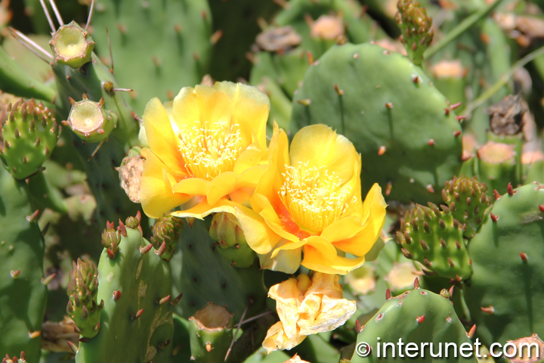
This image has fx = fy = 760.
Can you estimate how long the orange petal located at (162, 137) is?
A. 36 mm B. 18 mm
A
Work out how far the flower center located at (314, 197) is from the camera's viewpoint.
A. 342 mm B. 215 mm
A
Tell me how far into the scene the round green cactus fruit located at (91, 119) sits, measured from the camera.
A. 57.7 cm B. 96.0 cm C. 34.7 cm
C
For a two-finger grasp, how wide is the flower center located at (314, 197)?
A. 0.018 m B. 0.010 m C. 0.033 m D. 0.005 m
C
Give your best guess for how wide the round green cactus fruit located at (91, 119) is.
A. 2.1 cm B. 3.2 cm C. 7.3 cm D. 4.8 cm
A
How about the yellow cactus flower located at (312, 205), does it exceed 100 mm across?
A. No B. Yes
A
